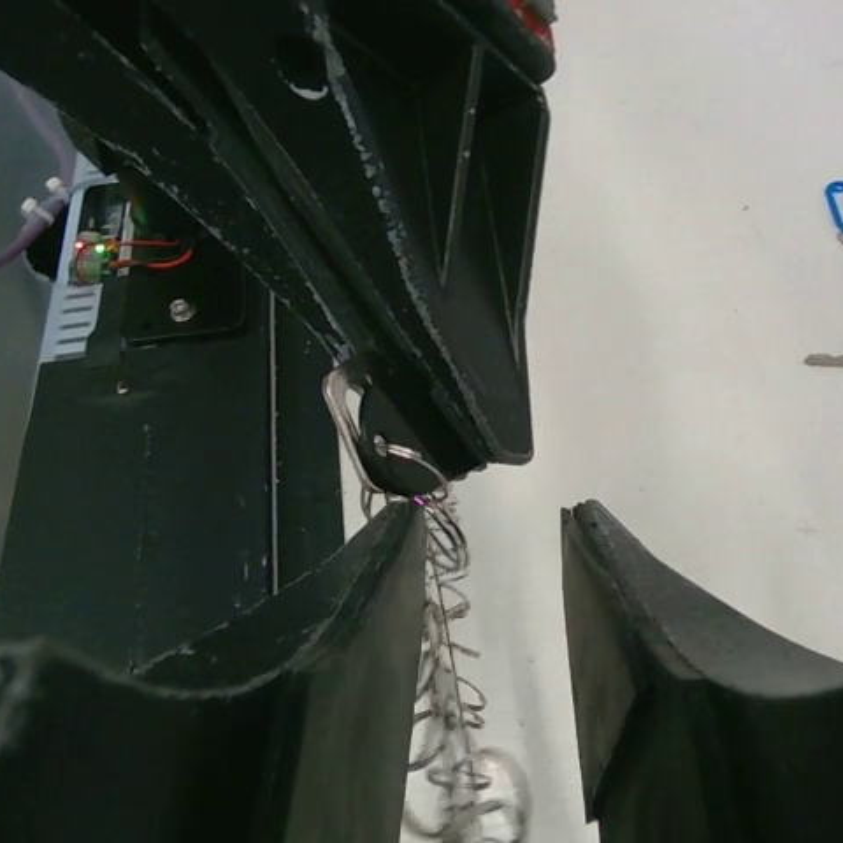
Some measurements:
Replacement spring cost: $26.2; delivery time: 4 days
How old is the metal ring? I can't tell the ring's age from a photo.
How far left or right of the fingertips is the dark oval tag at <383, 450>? left: 2.0cm
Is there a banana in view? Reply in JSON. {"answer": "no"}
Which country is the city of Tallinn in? Estonia
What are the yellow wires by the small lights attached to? The wires there are red, not yellow.
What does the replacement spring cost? The replacement spring costs $26.2.
